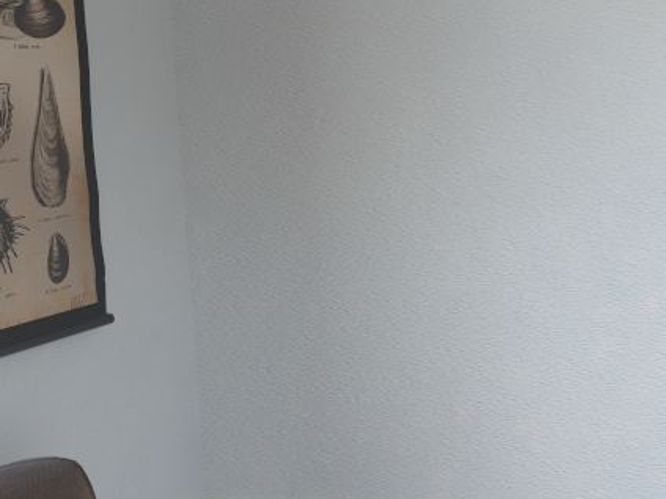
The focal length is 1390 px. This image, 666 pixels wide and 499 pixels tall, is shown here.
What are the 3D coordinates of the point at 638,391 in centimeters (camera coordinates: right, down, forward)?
(68, 32, 307)

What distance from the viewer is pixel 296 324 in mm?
3437

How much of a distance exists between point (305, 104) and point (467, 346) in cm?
69

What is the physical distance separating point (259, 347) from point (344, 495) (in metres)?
0.41

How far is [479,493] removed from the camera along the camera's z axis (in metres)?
3.28

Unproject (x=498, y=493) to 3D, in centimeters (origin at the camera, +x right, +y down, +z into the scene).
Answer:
(39, 57, 326)

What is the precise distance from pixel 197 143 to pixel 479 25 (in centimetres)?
80

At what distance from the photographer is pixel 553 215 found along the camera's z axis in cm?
311

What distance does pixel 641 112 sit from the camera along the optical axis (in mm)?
2985

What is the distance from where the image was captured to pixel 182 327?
353 cm

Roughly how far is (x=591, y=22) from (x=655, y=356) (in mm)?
752

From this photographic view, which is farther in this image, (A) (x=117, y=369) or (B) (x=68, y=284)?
(A) (x=117, y=369)

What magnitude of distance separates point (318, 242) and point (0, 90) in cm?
88

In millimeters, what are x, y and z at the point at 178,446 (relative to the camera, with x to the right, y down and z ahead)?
(-375, 481, 3506)

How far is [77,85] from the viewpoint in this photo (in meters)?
3.08

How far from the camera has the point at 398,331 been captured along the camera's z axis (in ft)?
10.9

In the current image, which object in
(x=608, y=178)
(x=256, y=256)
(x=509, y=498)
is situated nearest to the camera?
(x=608, y=178)

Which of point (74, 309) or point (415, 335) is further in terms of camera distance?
point (415, 335)

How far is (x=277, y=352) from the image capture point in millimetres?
3470

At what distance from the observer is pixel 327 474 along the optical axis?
11.3 ft

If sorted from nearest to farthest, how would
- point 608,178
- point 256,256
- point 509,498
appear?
point 608,178 → point 509,498 → point 256,256

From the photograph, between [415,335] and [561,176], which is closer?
[561,176]

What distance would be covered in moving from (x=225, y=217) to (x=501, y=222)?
2.38ft
